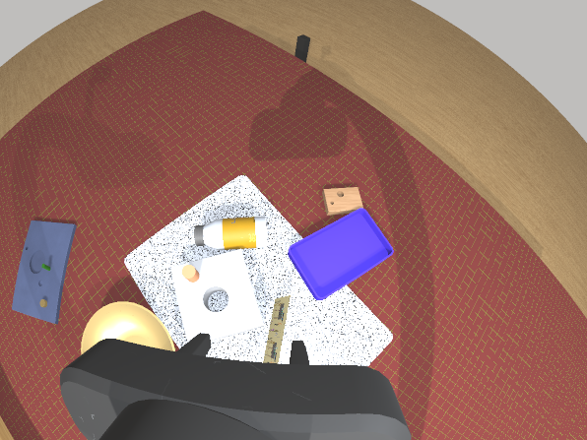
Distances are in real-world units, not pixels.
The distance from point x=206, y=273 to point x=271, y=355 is 14 centimetres.
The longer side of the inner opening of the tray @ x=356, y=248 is 14 centimetres.
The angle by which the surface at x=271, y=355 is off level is 73 deg.
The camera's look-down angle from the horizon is 65 deg.
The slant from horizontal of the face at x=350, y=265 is 0 deg.
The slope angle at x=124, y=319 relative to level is 44 deg.
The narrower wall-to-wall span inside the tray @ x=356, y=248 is 9 centimetres.
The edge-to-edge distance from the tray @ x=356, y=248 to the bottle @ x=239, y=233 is 3 centimetres.
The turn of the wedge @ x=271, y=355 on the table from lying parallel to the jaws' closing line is 82 deg.
